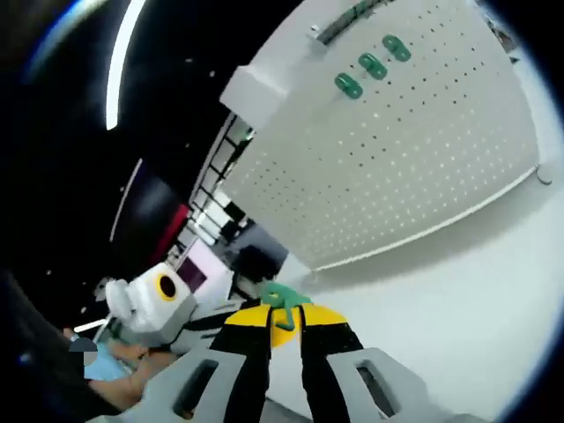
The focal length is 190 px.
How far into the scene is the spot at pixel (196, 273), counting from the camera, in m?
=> 0.846 metres
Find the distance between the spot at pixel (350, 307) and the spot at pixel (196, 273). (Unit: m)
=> 0.779 metres
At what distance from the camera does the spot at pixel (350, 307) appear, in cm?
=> 34.8 centimetres
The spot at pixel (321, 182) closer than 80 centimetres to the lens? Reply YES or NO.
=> YES
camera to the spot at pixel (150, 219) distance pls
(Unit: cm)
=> 65.5 centimetres
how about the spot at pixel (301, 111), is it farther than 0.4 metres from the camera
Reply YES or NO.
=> NO
